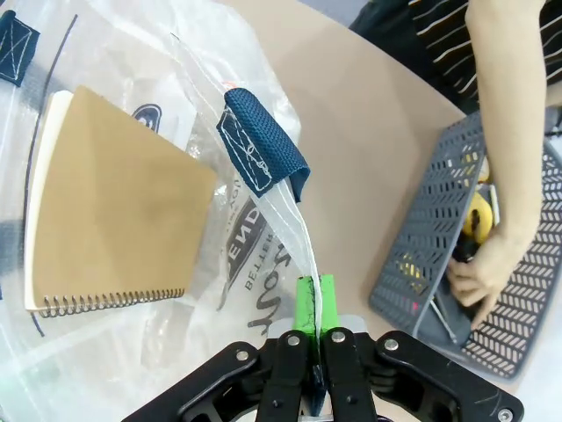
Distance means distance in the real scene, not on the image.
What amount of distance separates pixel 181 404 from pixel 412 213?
1.152 feet

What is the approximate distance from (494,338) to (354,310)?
0.21m

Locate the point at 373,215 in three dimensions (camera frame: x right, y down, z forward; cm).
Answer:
(11.8, -0.6, 37.6)

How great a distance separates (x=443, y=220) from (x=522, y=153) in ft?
0.34

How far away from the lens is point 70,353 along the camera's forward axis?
32.4 cm

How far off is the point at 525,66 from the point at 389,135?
0.20 metres

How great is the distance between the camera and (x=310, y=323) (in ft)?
0.38

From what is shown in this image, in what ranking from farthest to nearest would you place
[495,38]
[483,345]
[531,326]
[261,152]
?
[483,345], [531,326], [495,38], [261,152]

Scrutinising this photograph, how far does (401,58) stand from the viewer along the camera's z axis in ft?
1.41

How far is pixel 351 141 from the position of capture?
37.8cm

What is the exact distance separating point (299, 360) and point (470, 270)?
0.30 meters

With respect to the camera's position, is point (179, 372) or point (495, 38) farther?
point (179, 372)

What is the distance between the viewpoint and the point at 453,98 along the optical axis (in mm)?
429

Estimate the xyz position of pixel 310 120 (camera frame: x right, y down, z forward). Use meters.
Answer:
(0.042, -0.121, 0.373)

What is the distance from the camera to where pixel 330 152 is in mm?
375

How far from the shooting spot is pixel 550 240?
31.4 cm

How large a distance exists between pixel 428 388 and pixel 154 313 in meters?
0.33

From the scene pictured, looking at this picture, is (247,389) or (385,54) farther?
(385,54)

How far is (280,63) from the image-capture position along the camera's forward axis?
0.38 metres

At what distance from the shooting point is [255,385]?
0.09 meters

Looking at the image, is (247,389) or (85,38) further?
(85,38)

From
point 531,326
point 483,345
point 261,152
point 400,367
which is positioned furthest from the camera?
point 483,345

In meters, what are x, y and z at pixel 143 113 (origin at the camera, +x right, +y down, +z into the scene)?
(-0.158, -0.127, 0.345)
